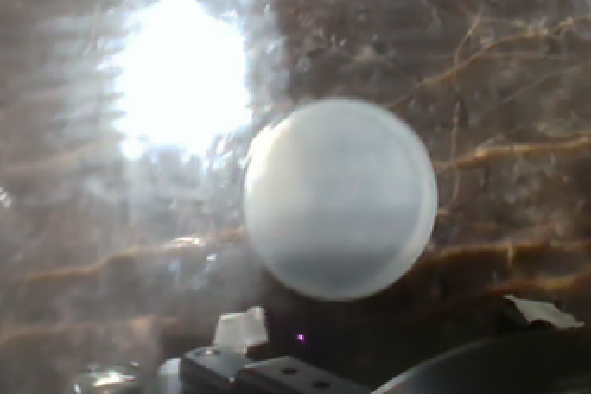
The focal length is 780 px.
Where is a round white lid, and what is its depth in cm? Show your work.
Position in the image: (339, 175)
Edges: (340, 99), (340, 299)
Apparent size = 299 − 99 = 200 px
Actual size ≈ 6.5 cm
Depth = focal length × actual size / apparent size = 780 × 6.5 / 200 = 25.4 cm
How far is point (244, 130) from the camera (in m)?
0.272
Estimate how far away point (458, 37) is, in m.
0.275
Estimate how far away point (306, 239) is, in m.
0.255
